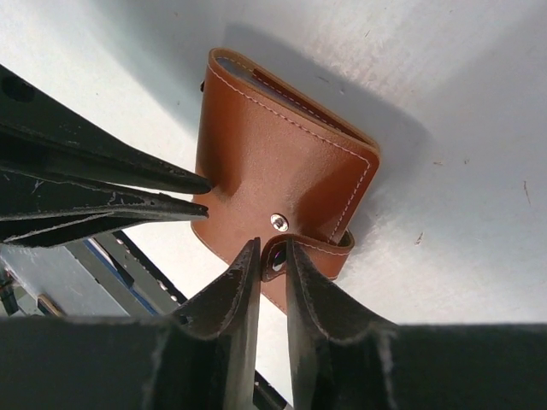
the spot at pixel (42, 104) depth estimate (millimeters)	120
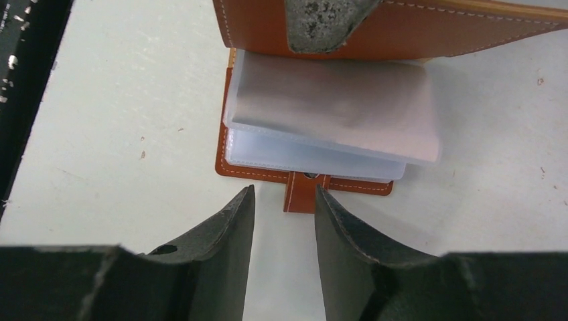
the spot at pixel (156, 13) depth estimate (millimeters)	144
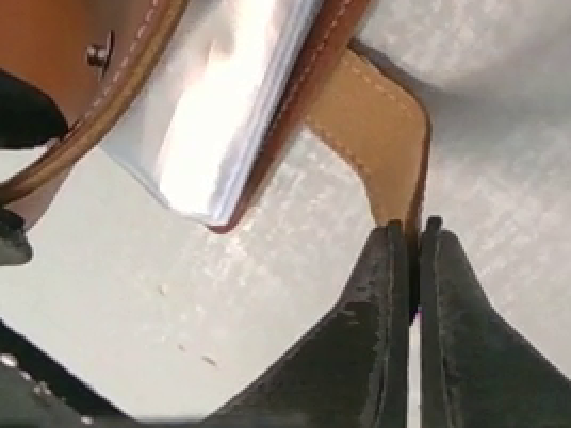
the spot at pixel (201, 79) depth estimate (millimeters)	170
